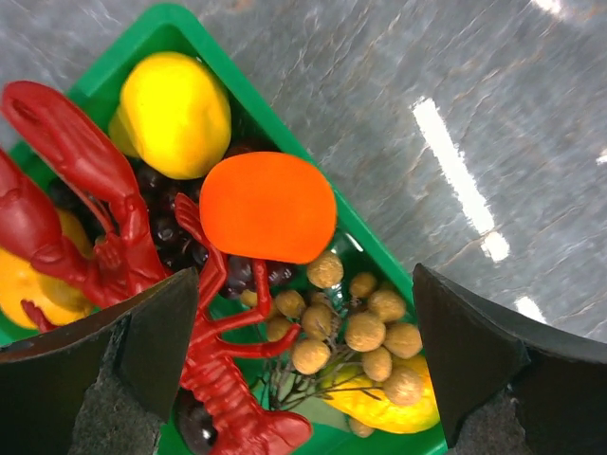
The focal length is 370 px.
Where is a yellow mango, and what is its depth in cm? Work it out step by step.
Position in the image: (174, 114)
Endpoints: (149, 164), (203, 64)
Apparent size = √((203 - 149)² + (164 - 64)²) = 114 px
Real size ≈ 6.9 cm
Depth = focal length · real size / apparent size = 370 · 6.9 / 114 = 22.4 cm
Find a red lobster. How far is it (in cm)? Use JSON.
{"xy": [138, 239], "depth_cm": 22.7}
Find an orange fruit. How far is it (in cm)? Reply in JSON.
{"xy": [267, 207], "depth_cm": 18.7}
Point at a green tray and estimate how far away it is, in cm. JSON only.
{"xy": [172, 19], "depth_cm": 20.7}
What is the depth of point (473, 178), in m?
0.30
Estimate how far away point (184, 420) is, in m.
0.28
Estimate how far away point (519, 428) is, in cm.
7.5
